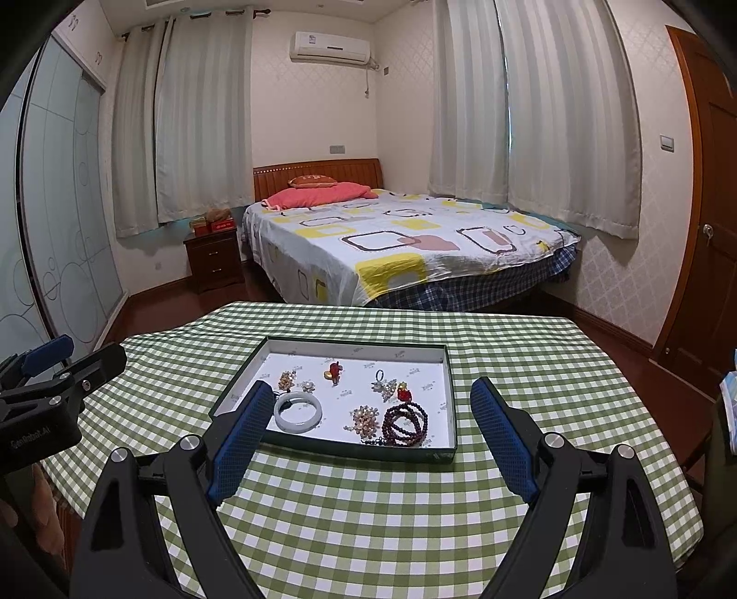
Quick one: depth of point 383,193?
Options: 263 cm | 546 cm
263 cm
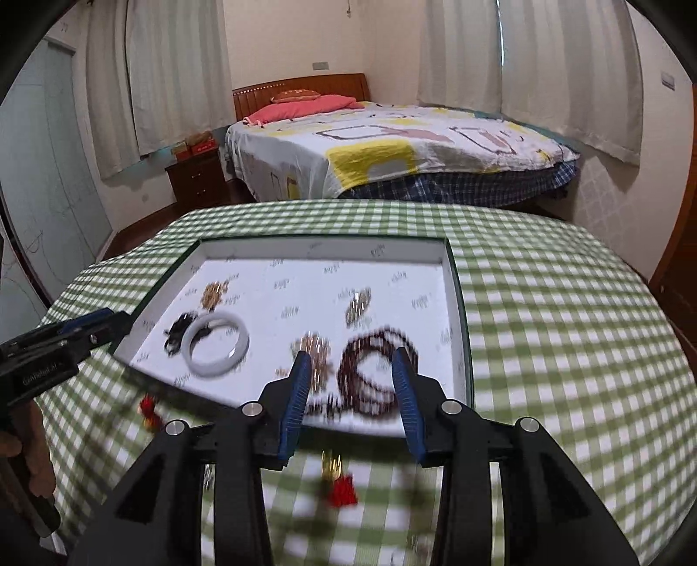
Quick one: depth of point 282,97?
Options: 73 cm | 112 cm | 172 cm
172 cm
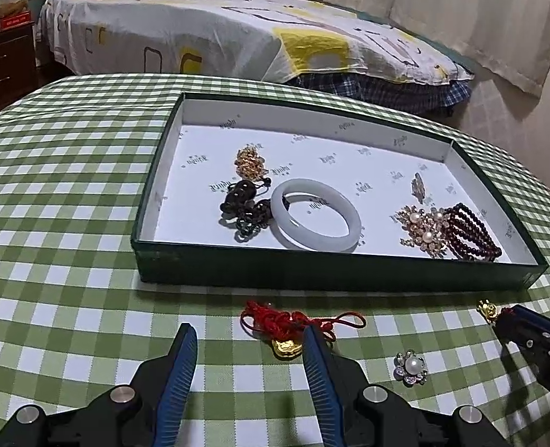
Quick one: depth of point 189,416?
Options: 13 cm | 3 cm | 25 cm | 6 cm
13 cm
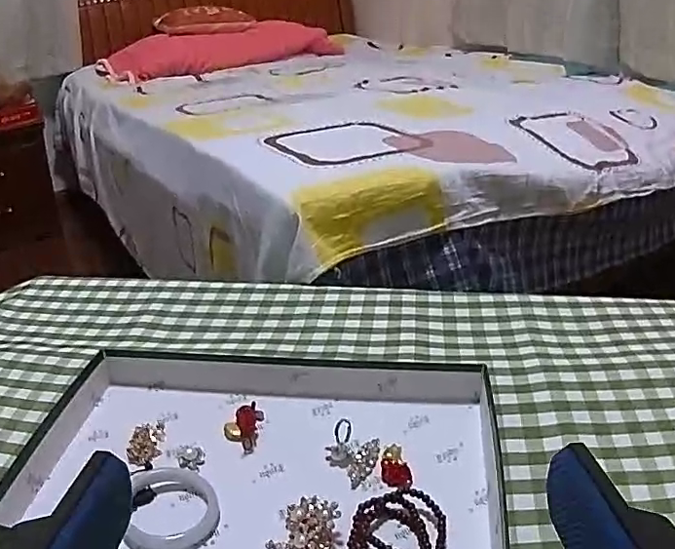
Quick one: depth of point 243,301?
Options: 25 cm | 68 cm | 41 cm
68 cm
